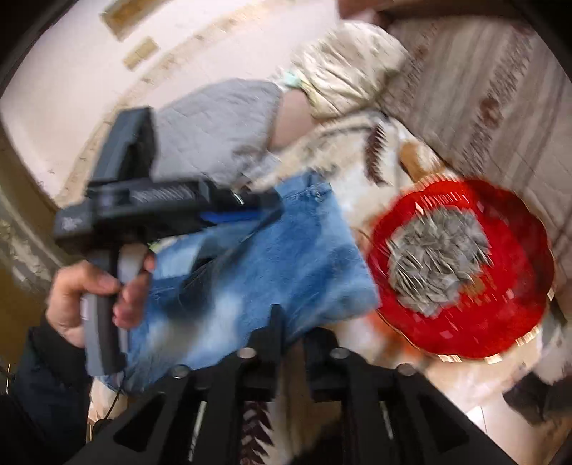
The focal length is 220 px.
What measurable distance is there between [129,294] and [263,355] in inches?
4.37

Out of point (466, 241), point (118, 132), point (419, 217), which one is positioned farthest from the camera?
point (419, 217)

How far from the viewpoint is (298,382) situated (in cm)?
19.1

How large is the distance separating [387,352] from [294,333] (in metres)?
0.130

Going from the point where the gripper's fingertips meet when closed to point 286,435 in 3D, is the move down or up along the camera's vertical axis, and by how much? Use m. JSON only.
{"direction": "down", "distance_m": 0.147}

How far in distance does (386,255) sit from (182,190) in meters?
0.204

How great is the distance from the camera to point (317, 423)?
0.164 m

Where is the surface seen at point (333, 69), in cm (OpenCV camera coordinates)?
(12.6, -52.3, 46.0)

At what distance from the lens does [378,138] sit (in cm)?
39.6

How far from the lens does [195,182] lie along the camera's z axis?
11.2 centimetres

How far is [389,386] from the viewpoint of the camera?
62 millimetres

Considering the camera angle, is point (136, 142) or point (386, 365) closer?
point (136, 142)

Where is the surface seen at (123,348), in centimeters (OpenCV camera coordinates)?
(-12.4, 7.2, 11.7)

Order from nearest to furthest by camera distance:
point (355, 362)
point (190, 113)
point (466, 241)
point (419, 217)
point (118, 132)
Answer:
point (355, 362), point (118, 132), point (466, 241), point (419, 217), point (190, 113)

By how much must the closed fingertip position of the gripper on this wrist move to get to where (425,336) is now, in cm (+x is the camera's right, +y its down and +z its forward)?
(12.1, 3.9, 3.0)

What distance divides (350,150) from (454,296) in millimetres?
362

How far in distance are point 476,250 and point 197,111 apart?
707 mm

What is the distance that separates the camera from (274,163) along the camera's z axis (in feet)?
1.786

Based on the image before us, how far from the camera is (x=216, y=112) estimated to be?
1.628 feet

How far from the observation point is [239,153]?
1.702 feet

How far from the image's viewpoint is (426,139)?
315 mm

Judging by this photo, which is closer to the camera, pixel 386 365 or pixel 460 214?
pixel 386 365

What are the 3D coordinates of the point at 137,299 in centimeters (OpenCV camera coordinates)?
(-10.9, 3.4, 12.8)

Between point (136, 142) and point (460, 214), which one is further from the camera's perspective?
point (460, 214)

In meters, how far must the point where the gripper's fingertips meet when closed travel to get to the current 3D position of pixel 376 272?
0.130

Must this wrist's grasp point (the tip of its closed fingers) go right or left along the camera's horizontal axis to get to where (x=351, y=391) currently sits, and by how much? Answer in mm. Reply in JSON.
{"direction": "right", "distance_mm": 18}

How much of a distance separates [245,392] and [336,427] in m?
0.156
